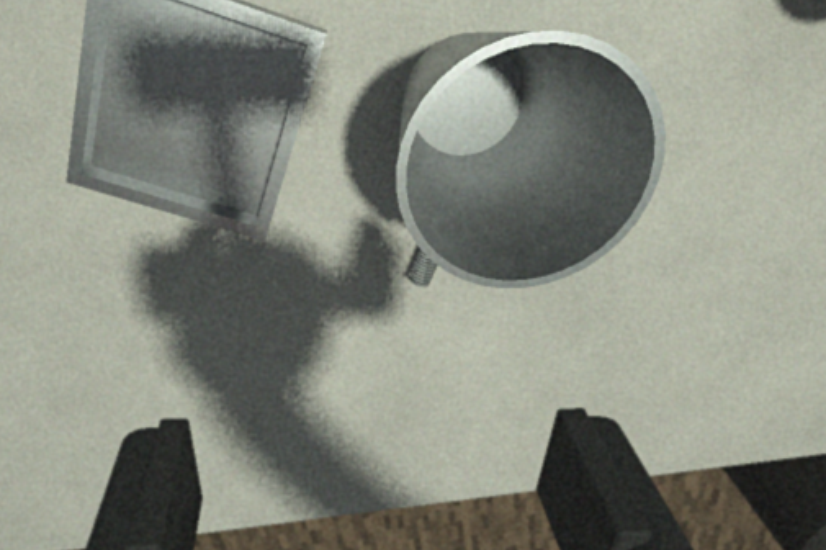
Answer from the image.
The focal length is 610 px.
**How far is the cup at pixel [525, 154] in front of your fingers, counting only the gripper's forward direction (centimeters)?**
16.8cm more.

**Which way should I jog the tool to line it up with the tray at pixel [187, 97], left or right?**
I'd say left.

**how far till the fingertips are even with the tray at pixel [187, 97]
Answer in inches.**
8.0in along the approach axis.

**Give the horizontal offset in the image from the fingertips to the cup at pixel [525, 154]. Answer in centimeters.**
Something like 8.1cm right.

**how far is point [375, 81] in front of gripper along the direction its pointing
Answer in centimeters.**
Approx. 20.2cm.

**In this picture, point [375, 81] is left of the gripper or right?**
Right, that's it.

